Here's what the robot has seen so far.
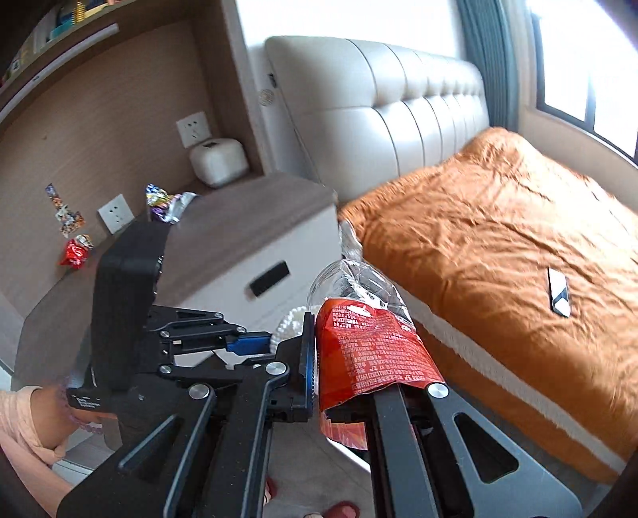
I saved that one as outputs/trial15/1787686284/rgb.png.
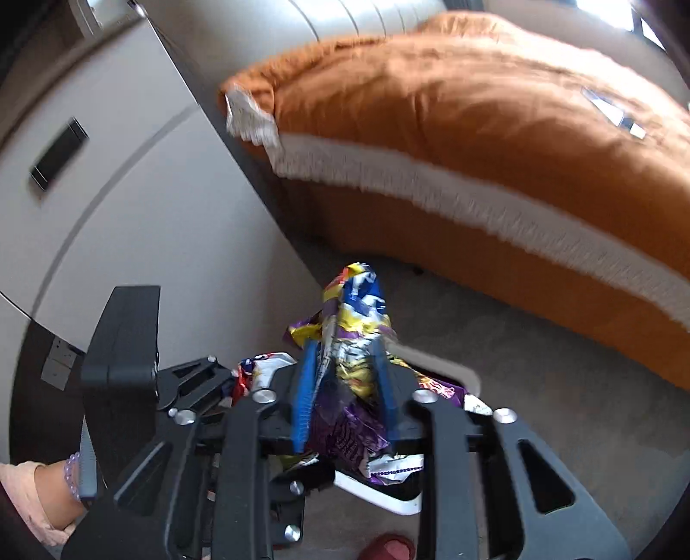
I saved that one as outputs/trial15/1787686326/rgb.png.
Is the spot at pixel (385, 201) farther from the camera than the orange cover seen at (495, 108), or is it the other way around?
That's the spot at pixel (385, 201).
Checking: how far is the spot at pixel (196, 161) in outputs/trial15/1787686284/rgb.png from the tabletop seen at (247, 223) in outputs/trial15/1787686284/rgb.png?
It's about 0.293 meters.
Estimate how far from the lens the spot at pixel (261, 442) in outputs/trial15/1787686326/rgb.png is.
Roughly 0.062 meters from the viewpoint.
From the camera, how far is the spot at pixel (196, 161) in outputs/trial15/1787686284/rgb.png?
Approximately 0.508 meters.
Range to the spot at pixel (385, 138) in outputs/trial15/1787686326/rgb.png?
Maybe 0.330 meters.
